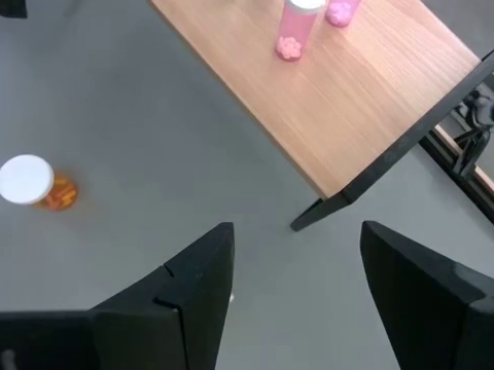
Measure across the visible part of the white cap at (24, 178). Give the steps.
True span ≈ 4.6 cm
Edges: (24, 154), (24, 204)
Apparent span = 204 - 154 = 50 px
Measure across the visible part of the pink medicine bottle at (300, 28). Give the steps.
True span ≈ 2.4 cm
Edges: (280, 24), (311, 31)
Apparent span = sqrt((311 - 280)^2 + (31 - 24)^2) = 32 px
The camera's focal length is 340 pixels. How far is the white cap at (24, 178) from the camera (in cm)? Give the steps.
Distance = focal length * true span / apparent span = 340 * 4.6 / 50 = 31.3 cm
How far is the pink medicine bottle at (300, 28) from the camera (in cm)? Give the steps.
Distance = focal length * true span / apparent span = 340 * 2.4 / 32 = 25.5 cm
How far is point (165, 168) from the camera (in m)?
0.39
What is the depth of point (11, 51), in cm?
40.4
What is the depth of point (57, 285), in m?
0.35
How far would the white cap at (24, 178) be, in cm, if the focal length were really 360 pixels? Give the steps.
Distance = focal length * true span / apparent span = 360 * 4.6 / 50 = 33.1 cm
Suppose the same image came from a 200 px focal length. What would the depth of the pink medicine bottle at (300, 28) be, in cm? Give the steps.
Distance = focal length * true span / apparent span = 200 * 2.4 / 32 = 15.0 cm
